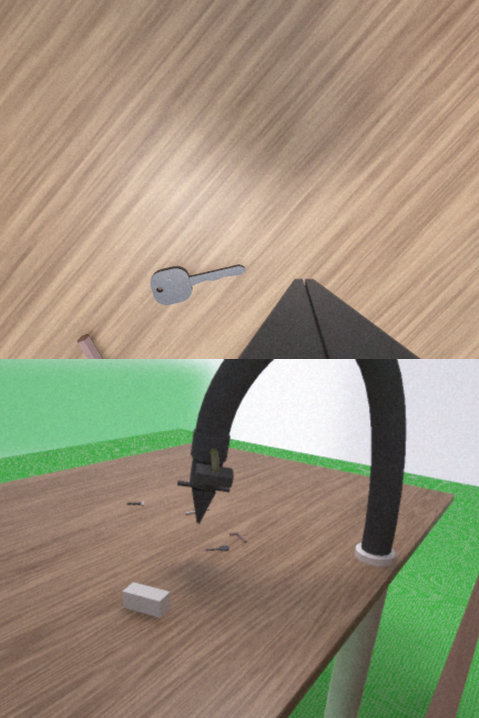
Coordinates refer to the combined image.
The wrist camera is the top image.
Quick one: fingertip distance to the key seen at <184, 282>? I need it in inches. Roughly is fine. 4 inches
